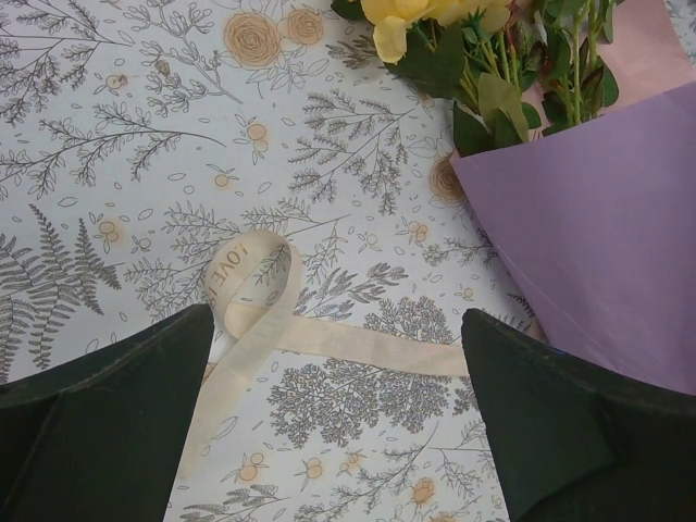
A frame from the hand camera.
**tcp to the looped cream ribbon near <262, 331> along the approach axis, how far
[centimetres]**
6.5 centimetres

**How long is a straight line from the fingertips to the purple paper near <585, 209> in centimetres?**
21.1 centimetres

**Does the end effector need a leftward or rightward shift to align with the looped cream ribbon near <262, 331>?**
left

